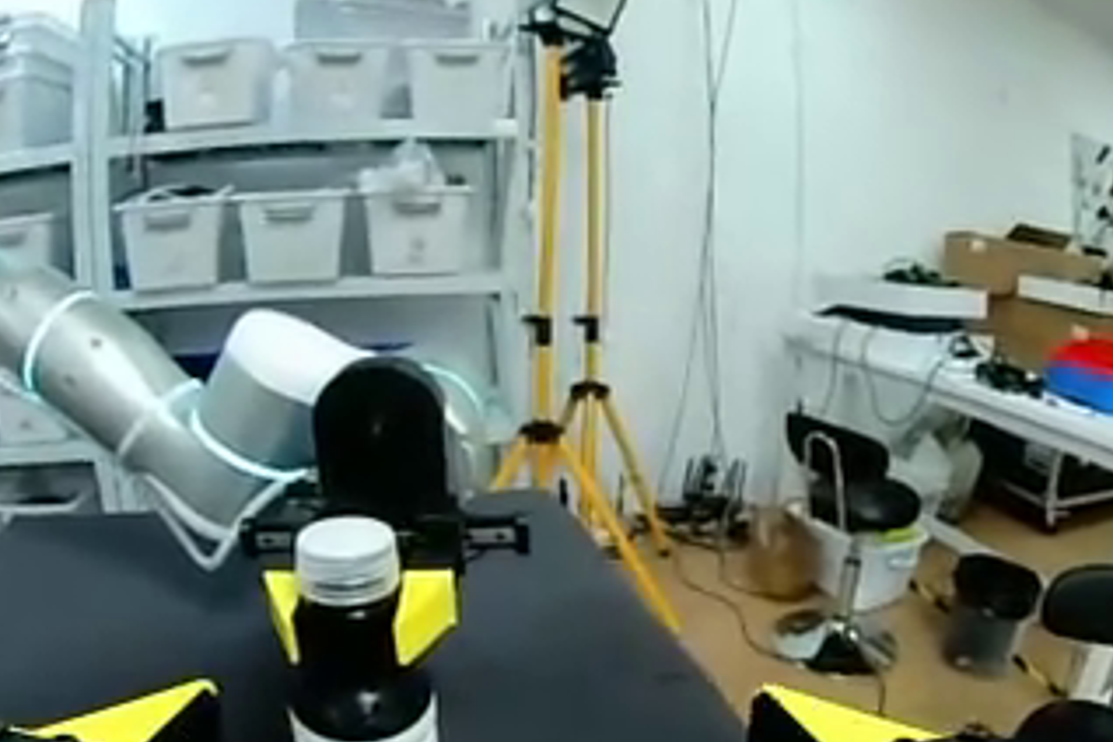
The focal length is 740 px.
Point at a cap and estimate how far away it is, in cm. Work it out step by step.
Position in the image: (348, 554)
Opposite edges: (295, 563), (397, 563)
Apparent size = 397 - 295 = 102 px
True size: about 3.8 cm
Depth = focal length * true size / apparent size = 740 * 3.8 / 102 = 27.6 cm
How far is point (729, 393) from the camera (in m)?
2.67
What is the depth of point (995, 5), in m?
2.42
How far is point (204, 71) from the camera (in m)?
1.57
